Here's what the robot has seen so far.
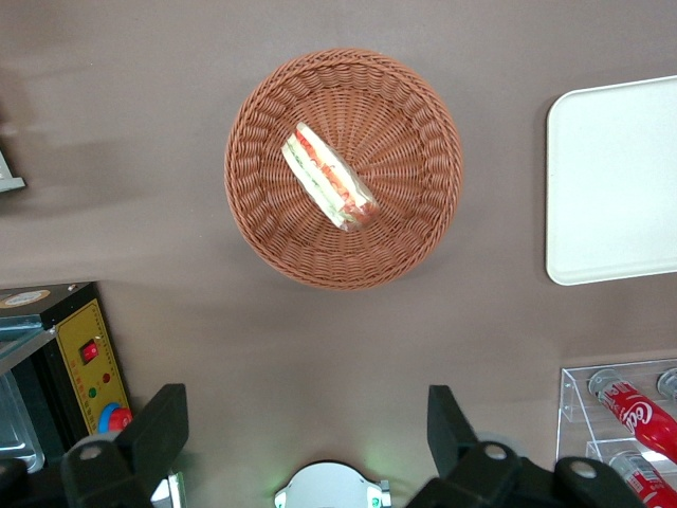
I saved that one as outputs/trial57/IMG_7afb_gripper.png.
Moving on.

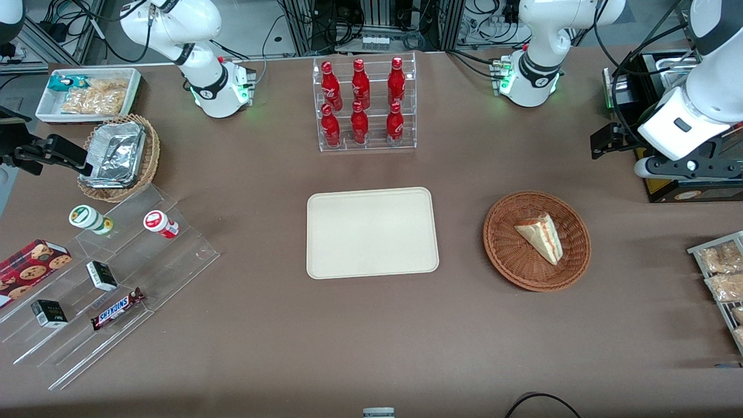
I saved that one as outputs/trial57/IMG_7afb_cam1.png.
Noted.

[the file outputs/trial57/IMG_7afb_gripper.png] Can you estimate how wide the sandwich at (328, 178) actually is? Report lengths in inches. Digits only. 2.1
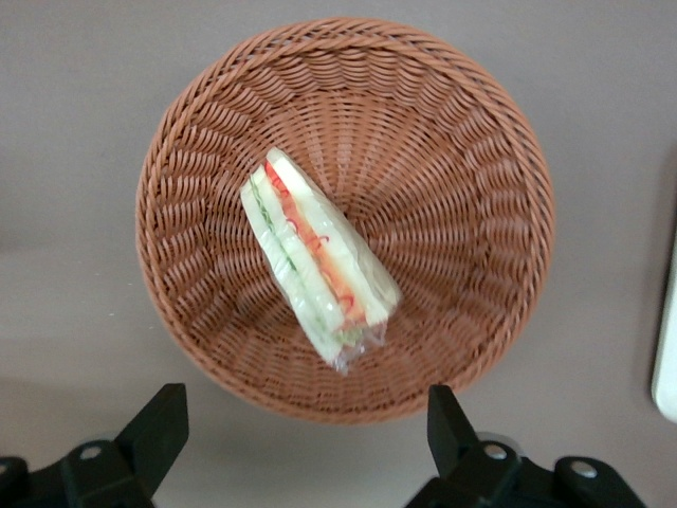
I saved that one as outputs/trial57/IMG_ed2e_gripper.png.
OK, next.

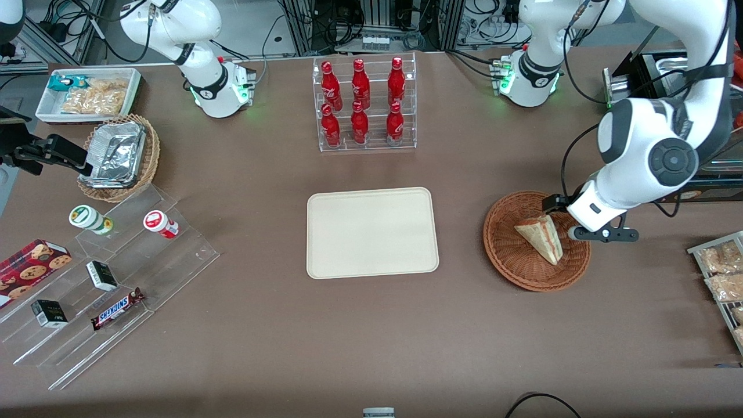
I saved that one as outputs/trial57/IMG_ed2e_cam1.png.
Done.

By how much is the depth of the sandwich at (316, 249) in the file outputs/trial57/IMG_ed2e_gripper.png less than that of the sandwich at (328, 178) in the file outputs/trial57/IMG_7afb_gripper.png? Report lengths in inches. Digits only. 8.4
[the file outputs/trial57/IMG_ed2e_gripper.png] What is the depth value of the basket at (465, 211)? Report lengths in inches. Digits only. 12.6
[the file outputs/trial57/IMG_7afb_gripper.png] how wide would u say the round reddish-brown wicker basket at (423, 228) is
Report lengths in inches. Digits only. 11.4
